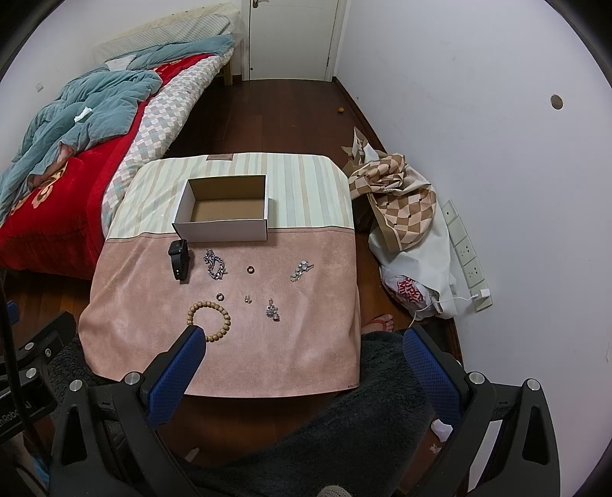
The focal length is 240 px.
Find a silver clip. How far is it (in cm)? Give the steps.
Location: (301, 270)
Edges: (290, 280), (309, 262)
Apparent size = √((309 - 290)² + (280 - 262)²) = 26 px
Actual size ≈ 5.0 cm
Depth = focal length · actual size / apparent size = 240 · 5.0 / 26 = 46.2 cm
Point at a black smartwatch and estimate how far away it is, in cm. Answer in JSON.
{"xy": [179, 260], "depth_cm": 38.3}
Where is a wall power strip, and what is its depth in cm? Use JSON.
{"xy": [466, 256], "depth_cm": 73.4}
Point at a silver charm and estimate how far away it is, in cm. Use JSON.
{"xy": [272, 311], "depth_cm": 40.2}
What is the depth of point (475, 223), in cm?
67.6
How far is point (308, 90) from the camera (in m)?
1.805
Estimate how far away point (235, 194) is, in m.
0.498
